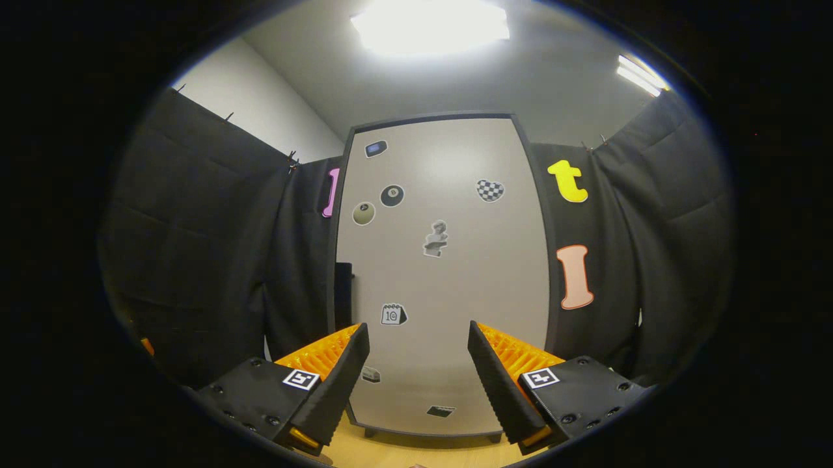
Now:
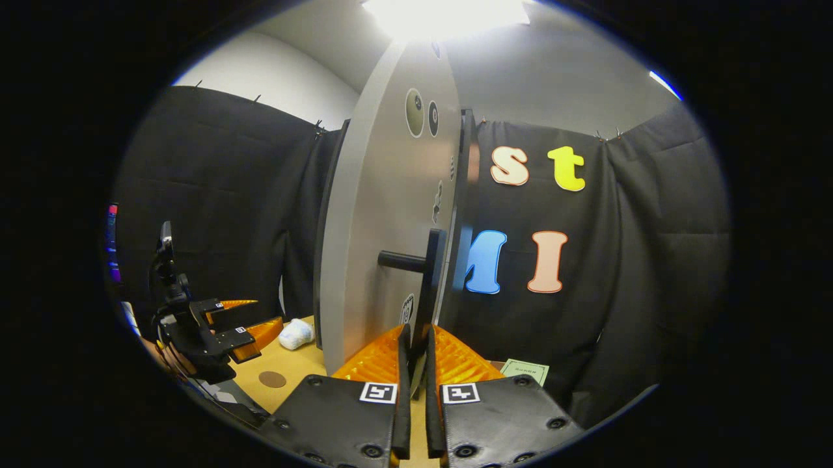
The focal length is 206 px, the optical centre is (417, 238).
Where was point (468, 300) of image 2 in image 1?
hidden
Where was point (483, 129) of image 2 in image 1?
hidden
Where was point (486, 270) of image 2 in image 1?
hidden
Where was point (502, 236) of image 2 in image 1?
hidden
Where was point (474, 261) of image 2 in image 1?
hidden
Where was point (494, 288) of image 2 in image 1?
hidden
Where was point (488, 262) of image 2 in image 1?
hidden
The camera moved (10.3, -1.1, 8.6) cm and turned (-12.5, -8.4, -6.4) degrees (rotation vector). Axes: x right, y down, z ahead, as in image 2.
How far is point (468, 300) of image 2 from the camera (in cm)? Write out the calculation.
In image 1: hidden, so can't triangulate
Estimated depth ≈ 82.9 cm
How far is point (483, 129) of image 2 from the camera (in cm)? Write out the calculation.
In image 1: hidden, so can't triangulate
Estimated depth ≈ 91.0 cm
